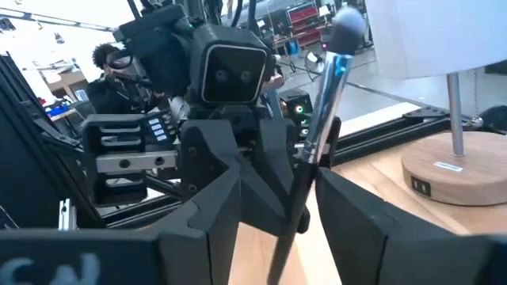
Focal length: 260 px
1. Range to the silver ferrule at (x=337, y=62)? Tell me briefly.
The silver ferrule at (x=337, y=62) is at a depth of 8.5 centimeters.
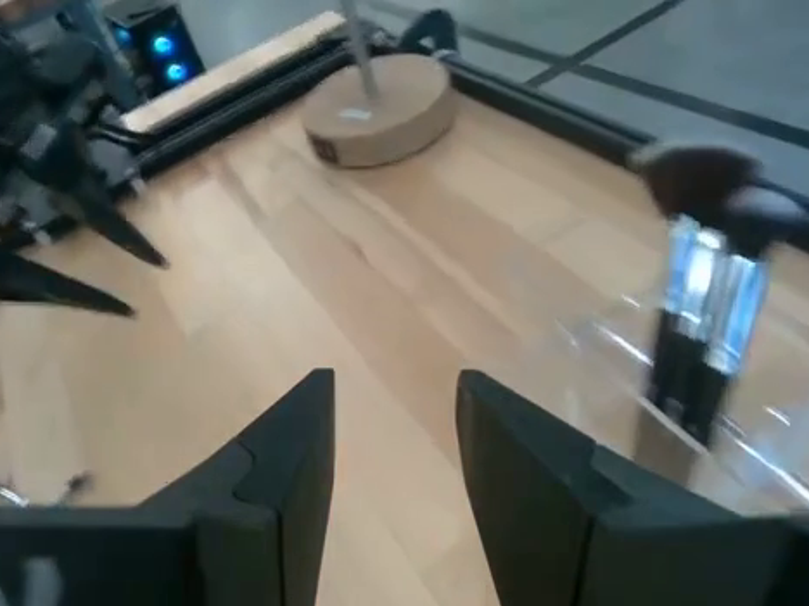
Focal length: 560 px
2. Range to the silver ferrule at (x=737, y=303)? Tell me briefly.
The silver ferrule at (x=737, y=303) is at a depth of 22.1 centimeters.
